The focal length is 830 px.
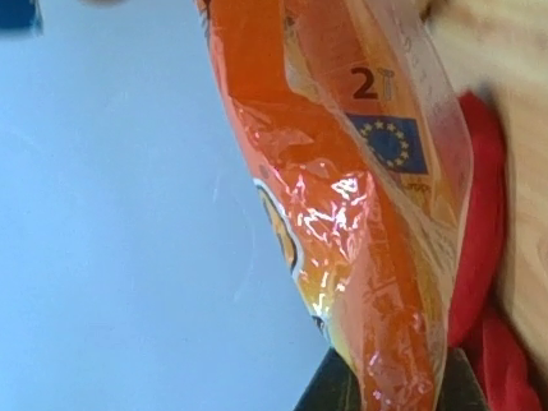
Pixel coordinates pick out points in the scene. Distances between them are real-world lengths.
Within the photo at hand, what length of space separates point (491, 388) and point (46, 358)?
15.07 inches

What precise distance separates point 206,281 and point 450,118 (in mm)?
494

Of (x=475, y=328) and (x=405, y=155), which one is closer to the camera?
(x=405, y=155)

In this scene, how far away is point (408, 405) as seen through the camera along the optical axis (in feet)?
0.337

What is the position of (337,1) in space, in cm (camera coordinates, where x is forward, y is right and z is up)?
(12.6, 1.0, 3.0)

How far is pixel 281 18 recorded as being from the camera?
123 millimetres

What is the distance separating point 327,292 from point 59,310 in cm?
52.5

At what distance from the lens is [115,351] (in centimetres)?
62.8

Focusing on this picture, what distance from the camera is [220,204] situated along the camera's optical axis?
599 mm

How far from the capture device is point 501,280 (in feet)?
1.210

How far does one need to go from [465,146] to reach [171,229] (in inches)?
18.84

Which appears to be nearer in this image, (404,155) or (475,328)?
(404,155)

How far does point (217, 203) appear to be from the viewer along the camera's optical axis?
598 millimetres

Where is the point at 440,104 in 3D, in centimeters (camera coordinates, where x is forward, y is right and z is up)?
(13.2, 2.7, 1.6)

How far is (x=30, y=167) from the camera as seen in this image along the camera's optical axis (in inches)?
22.68

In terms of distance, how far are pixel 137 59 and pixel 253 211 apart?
13.0cm

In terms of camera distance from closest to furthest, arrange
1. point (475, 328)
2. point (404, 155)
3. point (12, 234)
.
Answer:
point (404, 155), point (475, 328), point (12, 234)

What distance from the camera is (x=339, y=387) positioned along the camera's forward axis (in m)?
0.115

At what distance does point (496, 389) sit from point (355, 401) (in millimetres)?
250

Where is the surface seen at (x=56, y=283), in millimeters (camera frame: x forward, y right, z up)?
(605, -150, -57)

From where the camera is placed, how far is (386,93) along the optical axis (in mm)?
123

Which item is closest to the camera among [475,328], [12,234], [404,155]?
[404,155]
